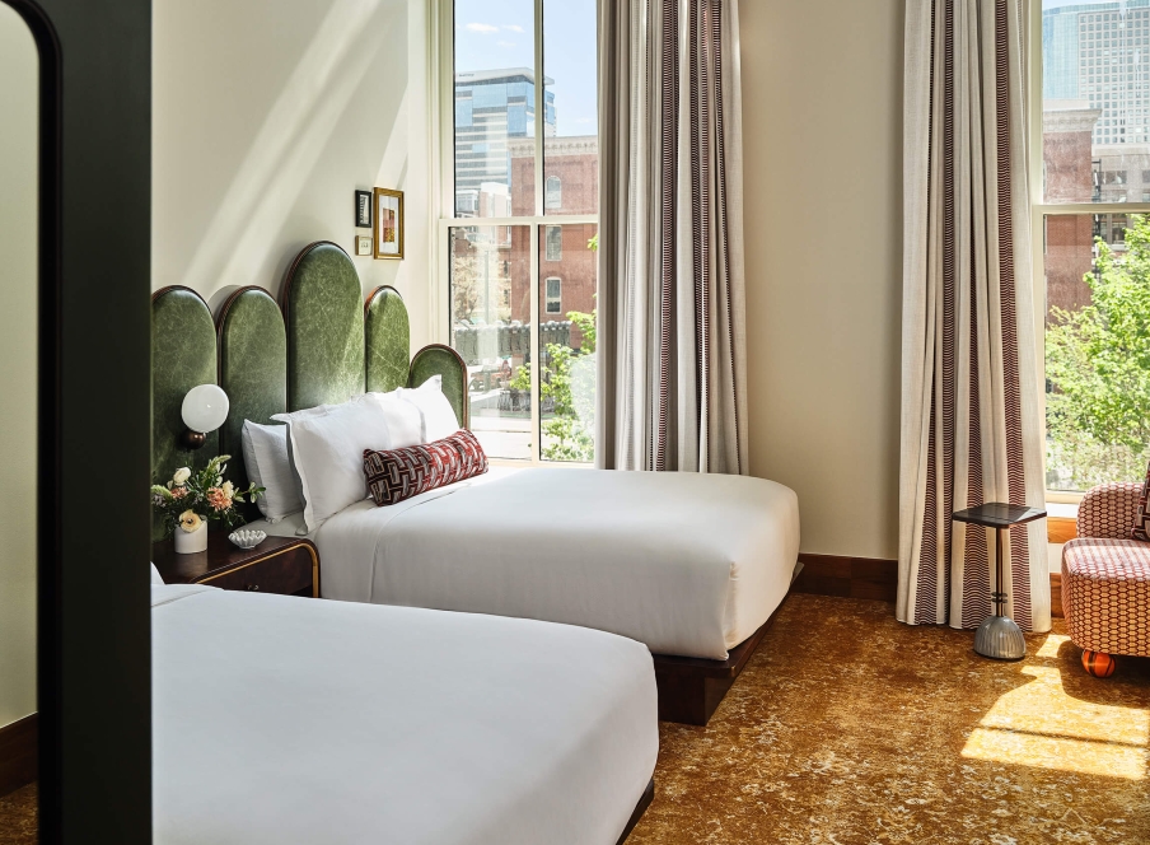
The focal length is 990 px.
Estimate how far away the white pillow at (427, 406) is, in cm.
472.3
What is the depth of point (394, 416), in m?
4.434
